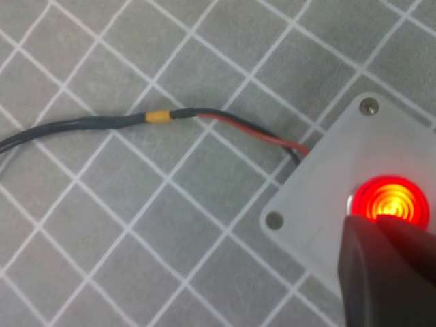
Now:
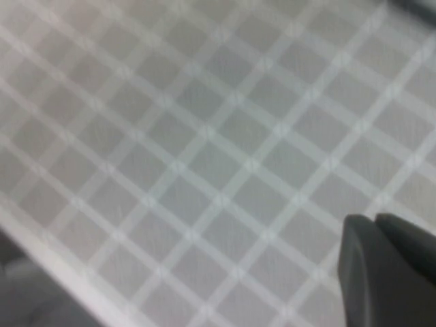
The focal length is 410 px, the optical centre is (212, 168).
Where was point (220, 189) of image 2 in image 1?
out of view
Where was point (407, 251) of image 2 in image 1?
on the gripper
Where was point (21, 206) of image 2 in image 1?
out of view
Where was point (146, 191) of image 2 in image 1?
out of view
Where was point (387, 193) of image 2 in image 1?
out of view
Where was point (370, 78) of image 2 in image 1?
out of view
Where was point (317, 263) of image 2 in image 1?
out of view
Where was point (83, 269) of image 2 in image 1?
out of view
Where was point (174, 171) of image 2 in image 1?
out of view
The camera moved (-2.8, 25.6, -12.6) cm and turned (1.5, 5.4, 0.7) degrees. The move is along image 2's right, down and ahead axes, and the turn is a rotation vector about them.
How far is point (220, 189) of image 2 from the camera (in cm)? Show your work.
Same point in image 1: out of view, so can't triangulate
Depth by eye ≈ 33.9 cm
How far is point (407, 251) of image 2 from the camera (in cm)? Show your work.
Same point in image 1: it moves with the camera, so can't triangulate
Depth by eye ≈ 8.9 cm
